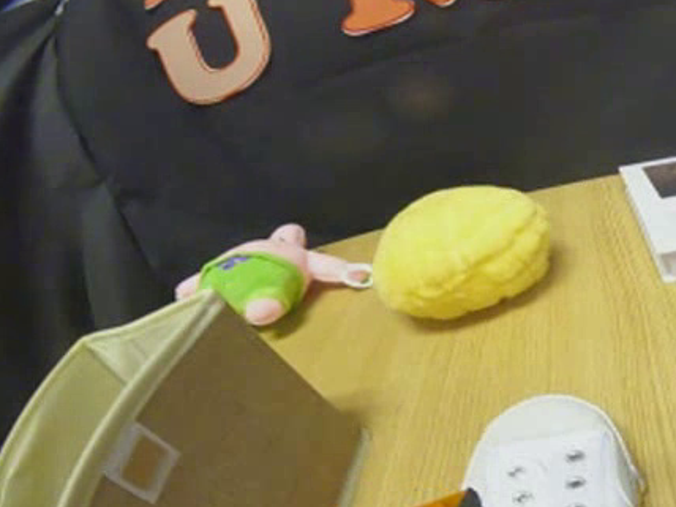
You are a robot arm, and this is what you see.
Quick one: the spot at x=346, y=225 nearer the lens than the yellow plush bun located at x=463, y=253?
nope
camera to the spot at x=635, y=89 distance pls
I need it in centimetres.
roughly 62.7 centimetres
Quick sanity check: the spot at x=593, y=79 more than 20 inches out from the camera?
yep
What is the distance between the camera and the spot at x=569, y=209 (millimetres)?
roughly 547 millimetres
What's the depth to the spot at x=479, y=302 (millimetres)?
roughly 393 millimetres
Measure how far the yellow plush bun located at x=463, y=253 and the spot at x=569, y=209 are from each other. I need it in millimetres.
roughly 244 millimetres
